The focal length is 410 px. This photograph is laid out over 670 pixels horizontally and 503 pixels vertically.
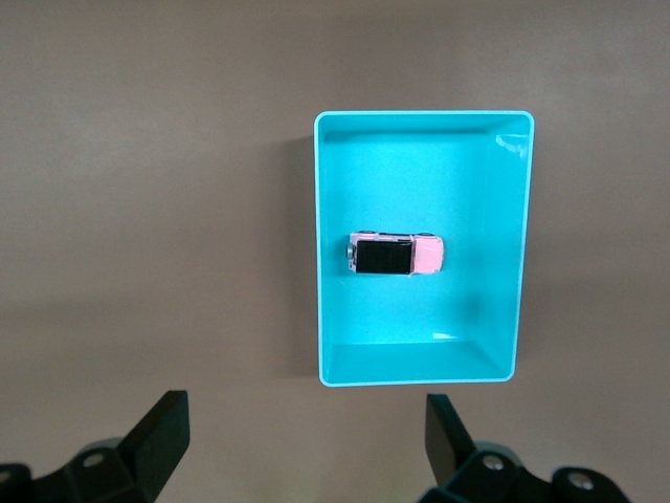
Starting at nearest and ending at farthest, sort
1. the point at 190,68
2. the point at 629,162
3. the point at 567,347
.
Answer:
the point at 190,68
the point at 629,162
the point at 567,347

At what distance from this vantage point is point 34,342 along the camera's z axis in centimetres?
57.5

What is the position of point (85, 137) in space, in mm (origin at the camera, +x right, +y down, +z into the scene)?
(-329, -151, 524)

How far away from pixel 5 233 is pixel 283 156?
15.40 inches

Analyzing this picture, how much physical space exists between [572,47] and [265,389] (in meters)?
0.63

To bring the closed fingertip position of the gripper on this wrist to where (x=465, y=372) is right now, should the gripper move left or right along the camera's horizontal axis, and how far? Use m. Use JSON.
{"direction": "right", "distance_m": 0.174}

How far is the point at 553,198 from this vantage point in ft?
1.83

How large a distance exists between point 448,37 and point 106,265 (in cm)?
55.0

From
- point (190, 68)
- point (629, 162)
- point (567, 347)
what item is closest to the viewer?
point (190, 68)

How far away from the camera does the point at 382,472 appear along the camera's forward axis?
2.081 ft

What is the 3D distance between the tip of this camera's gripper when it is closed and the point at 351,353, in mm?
420

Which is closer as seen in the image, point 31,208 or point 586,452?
point 31,208

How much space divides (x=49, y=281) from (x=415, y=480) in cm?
62.0

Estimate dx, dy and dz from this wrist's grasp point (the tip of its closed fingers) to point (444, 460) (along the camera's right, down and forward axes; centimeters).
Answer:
(4.3, 0.3, -4.1)

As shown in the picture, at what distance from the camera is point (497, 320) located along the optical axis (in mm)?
521

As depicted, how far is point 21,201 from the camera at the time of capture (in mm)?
537

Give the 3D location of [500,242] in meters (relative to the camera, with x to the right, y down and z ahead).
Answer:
(0.205, -0.013, 0.506)

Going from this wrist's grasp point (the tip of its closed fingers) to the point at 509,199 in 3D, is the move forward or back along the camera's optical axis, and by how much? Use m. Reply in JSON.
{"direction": "forward", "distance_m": 0.323}

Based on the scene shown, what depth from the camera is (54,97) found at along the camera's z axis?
514 millimetres

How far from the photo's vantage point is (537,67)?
52.5cm

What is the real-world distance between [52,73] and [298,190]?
0.34 meters

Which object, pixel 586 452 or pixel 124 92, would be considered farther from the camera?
pixel 586 452

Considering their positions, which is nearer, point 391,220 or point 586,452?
point 391,220

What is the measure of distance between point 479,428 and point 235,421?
377 millimetres

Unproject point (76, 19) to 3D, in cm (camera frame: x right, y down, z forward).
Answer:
(-32.3, -29.0, 49.8)

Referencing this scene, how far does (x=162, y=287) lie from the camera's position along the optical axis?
56.6 cm

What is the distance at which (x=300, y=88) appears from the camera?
1.711 ft
